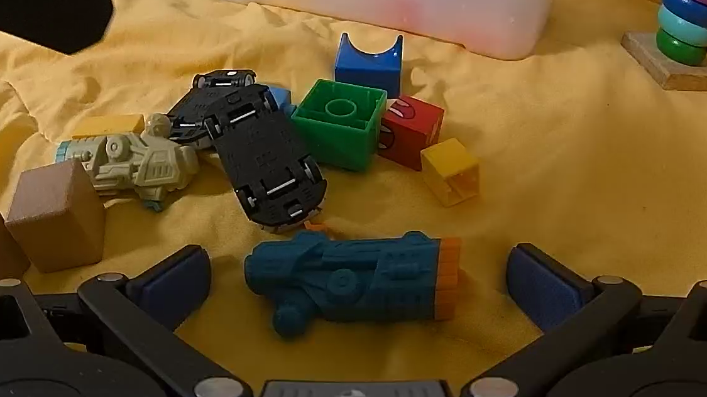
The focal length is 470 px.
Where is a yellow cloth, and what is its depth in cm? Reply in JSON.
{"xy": [639, 181], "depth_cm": 16.8}
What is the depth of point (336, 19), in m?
0.304
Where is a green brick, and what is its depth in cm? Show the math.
Pixel: (335, 119)
Opposite edges: (292, 115), (377, 132)
Apparent span = sqrt((377 - 292)^2 + (132 - 115)^2) = 87 px
Actual span ≈ 3.4 cm
Depth = focal length * actual span / apparent span = 470 * 3.4 / 87 = 18.4 cm
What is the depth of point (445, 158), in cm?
17.2
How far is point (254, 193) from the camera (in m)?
0.158
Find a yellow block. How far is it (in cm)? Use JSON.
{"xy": [105, 122], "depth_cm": 19.6}
